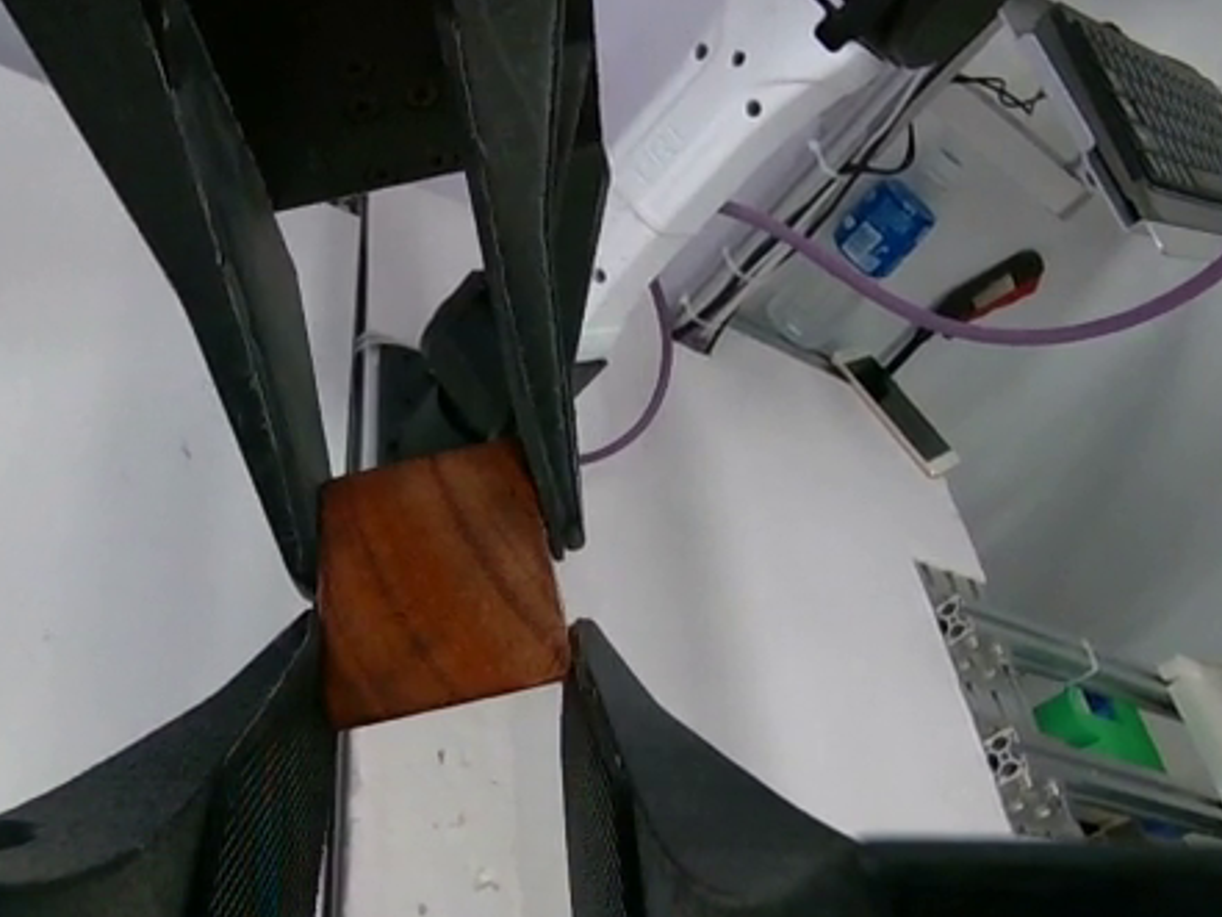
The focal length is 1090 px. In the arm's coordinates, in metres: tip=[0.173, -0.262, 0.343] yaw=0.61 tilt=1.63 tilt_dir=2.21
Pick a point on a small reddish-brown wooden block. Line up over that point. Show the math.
Small reddish-brown wooden block: at (441, 602)
Where the gripper would land: (446, 634)
Error right in the picture ≈ -0.007 m
Error up in the picture ≈ -0.006 m (as if seen from straight overhead; perspective puts the point's pixel above the landing spot)
Picture right, in the arm's axes = (cos(yaw), sin(yaw)) = (cos(0.61), sin(0.61)) = (0.820, 0.573)
Picture up, in the arm's axes = (-sin(yaw), cos(yaw)) = (-0.573, 0.820)
Move = error right × picture right + error up × picture up = -0.007 × (0.820, 0.573) + (-0.006) × (-0.573, 0.820) = (-0.002, -0.009) m
Target = tip + move = (0.173, -0.262) + (-0.002, -0.009) = (0.171, -0.271) m
Length of the move = √((-0.002)² + (-0.009)²) = 0.009 m
Lined up to begin with (within 0.02 m)? 0.009 < 0.02, so yes
